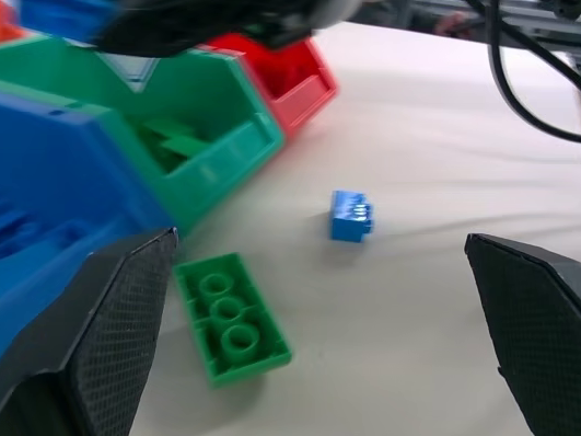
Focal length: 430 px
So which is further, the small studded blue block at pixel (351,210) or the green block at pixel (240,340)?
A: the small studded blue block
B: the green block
A

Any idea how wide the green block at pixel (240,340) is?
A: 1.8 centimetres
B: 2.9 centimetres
B

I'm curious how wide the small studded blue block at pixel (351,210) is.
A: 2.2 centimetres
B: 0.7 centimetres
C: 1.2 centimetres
A

